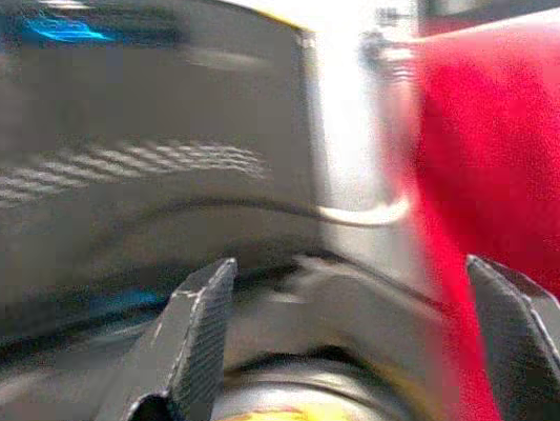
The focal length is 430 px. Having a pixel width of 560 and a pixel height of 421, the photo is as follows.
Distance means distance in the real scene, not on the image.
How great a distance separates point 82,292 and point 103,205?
0.085 metres

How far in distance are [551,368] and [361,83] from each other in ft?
2.295

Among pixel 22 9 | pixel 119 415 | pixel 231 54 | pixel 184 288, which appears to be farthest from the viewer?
pixel 231 54

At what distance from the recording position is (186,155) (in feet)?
1.413

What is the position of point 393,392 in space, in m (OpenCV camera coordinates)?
(0.117, 0.187, 0.433)

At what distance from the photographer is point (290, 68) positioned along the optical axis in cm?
46.8

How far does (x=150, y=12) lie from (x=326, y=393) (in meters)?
0.425

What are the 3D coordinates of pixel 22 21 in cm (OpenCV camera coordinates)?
(-20.9, -15.3, 35.5)

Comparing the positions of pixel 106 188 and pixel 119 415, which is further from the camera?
pixel 106 188

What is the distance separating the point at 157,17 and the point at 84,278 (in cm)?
25.3

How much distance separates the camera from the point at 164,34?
407mm

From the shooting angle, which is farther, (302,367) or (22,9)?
(302,367)

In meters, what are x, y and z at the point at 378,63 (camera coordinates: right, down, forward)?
(0.166, -0.247, 0.718)

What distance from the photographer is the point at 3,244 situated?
1.225ft

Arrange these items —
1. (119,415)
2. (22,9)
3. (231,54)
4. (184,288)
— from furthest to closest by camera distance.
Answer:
(231,54) > (22,9) > (184,288) > (119,415)

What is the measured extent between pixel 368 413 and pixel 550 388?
1.357 ft

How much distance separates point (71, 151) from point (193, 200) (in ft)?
0.392

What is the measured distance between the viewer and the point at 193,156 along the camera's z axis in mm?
434

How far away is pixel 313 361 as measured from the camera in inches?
18.90

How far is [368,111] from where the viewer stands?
0.732 metres

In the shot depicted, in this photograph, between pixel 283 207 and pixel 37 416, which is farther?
pixel 283 207

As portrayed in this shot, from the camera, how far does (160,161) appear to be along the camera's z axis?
1.379 feet

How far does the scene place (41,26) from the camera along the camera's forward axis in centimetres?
36.2
